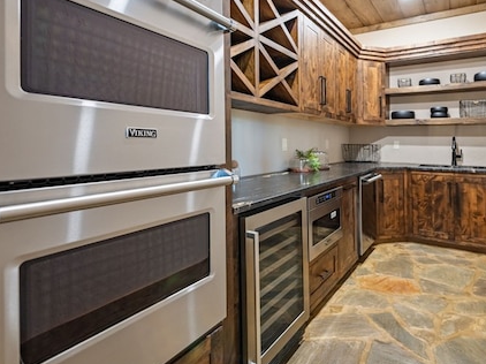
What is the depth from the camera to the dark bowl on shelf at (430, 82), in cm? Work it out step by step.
Edges: (418, 82), (440, 81)
Physical size across the line of sight ≈ 27.9 cm
Apparent size = √((440 - 418)² + (82 - 81)²) = 22 px
Focal length ≈ 320 px
Depth = focal length × physical size / apparent size = 320 × 27.9 / 22 = 405.8 cm
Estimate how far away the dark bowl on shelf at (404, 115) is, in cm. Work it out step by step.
Edges: (390, 115), (415, 114)
Physical size across the line of sight ≈ 33.3 cm
Apparent size = √((415 - 390)² + (115 - 114)²) = 25 px
Depth = focal length × physical size / apparent size = 320 × 33.3 / 25 = 426.2 cm
